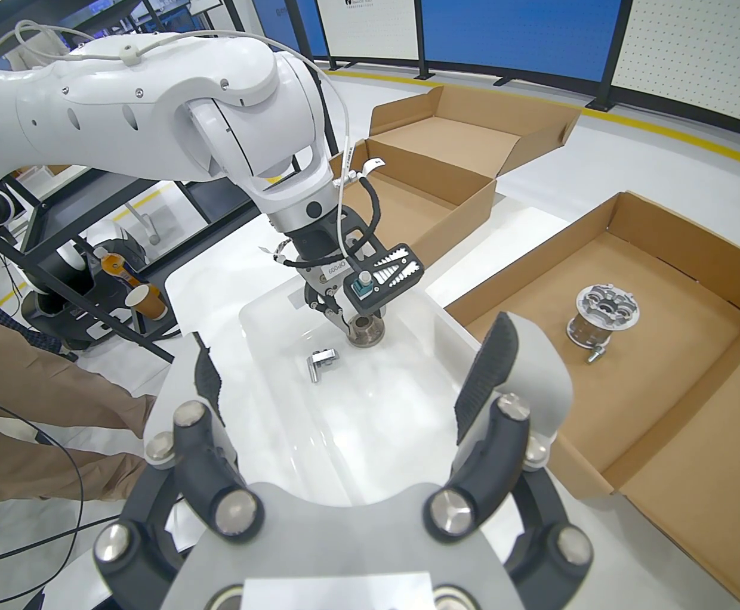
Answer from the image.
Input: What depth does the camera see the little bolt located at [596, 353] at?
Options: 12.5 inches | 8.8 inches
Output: 12.5 inches
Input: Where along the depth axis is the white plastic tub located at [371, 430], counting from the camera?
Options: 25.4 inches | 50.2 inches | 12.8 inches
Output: 12.8 inches
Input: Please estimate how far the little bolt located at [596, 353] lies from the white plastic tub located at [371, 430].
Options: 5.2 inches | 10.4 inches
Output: 10.4 inches
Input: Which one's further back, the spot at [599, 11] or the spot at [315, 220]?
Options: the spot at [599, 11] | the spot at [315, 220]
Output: the spot at [599, 11]
